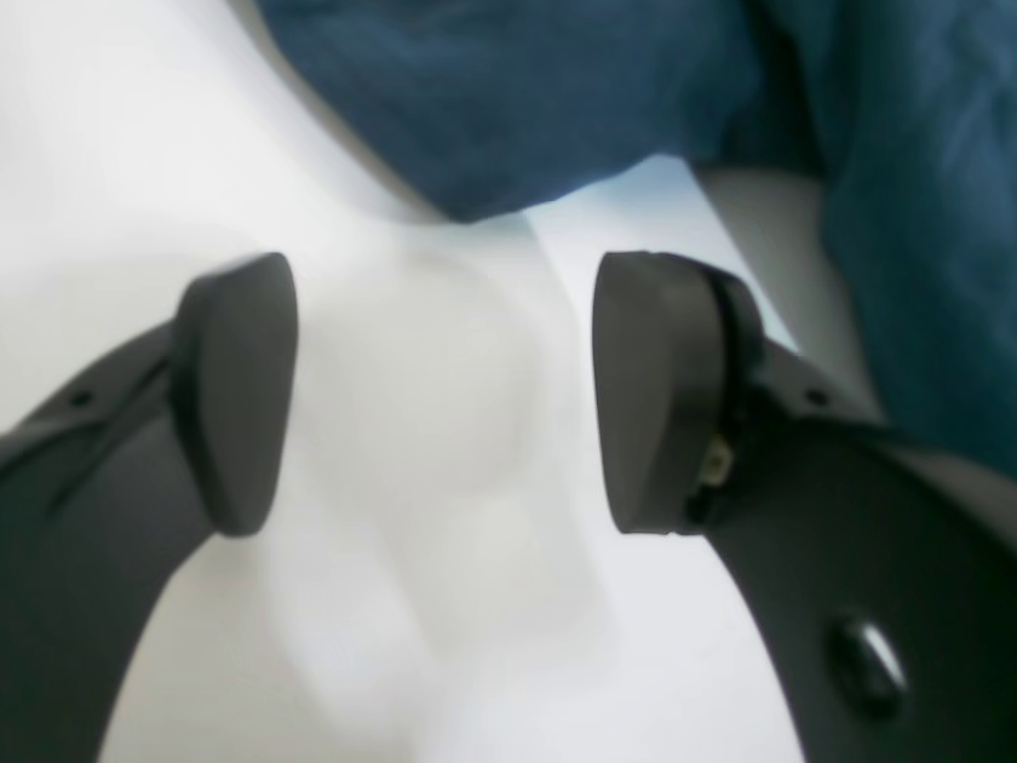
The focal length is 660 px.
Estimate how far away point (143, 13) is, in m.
0.132
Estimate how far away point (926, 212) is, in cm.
11.4
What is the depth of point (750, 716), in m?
0.116
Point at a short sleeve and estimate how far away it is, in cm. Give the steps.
Position in the image: (496, 49)
Edge pixels: (286, 56), (754, 56)
Apparent size = 754 − 286 = 468 px
Real size ≈ 9.1 cm
Depth = focal length × real size ÷ apparent size = 660 × 9.1 ÷ 468 = 12.8 cm
